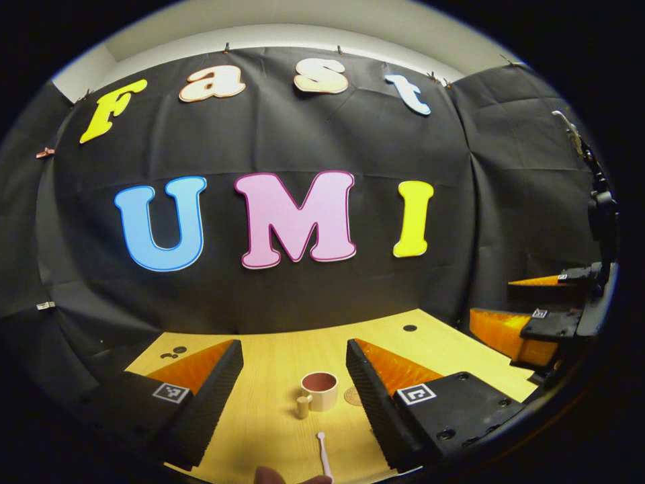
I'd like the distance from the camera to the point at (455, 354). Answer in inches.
18.7 in from the camera.
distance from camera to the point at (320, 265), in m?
Roughly 0.673 m.
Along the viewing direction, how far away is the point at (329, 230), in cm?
About 65.3 cm from the camera.
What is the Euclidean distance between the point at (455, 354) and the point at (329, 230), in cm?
Around 60.3 cm, point to point.
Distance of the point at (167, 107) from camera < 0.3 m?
no
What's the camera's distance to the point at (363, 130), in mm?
Depth: 645 mm.
